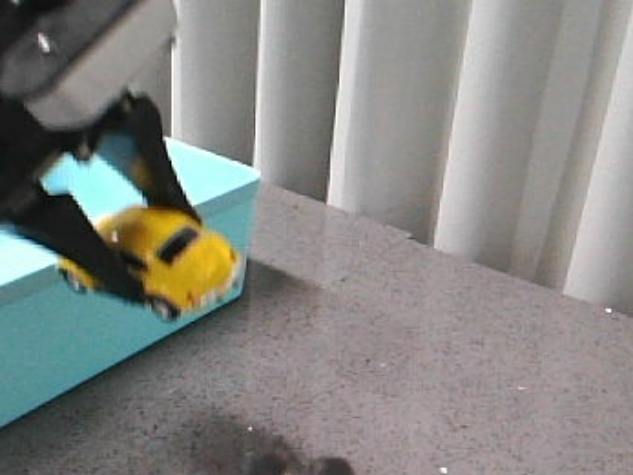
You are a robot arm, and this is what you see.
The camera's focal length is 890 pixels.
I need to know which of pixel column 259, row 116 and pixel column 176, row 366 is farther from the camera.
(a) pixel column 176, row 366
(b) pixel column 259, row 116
b
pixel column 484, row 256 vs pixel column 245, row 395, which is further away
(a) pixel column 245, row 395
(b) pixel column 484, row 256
b
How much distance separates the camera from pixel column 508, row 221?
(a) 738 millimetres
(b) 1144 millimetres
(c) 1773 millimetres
a
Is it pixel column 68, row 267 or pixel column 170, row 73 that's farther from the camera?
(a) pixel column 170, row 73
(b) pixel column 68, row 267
a
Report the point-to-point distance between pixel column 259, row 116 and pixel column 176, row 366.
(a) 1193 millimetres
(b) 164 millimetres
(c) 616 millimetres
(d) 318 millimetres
d
